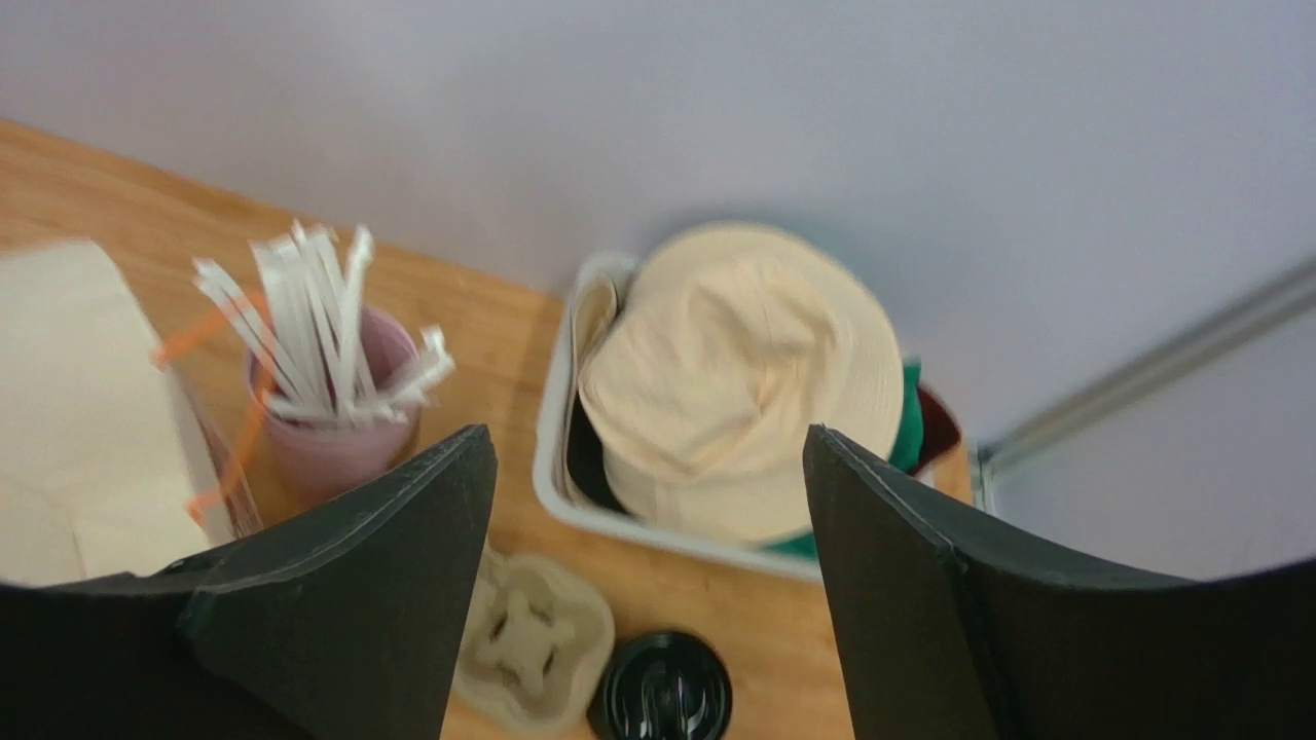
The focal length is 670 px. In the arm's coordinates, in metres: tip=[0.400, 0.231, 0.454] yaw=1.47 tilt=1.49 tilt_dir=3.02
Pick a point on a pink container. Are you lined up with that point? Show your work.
Pink container: pixel (331, 460)
Going straight down, the gripper lands at: (484, 695)
Error right in the image ≈ -0.124 m
Error up in the image ≈ 0.129 m
Image right, in the arm's axes = (cos(yaw), sin(yaw)) = (cos(1.47), sin(1.47)) = (0.101, 0.995)
Image up, in the arm's axes = (-sin(yaw), cos(yaw)) = (-0.995, 0.101)
Move = error right × image right + error up × image up = -0.124 × (0.101, 0.995) + 0.129 × (-0.995, 0.101) = (-0.141, -0.110) m
Goal = tip + move = (0.400, 0.231) + (-0.141, -0.110) = (0.259, 0.121) m
Distance to move = √((-0.141)² + (-0.110)²) = 0.179 m
Lined up (within 0.02 m)? 0.179 ≥ 0.02, so no
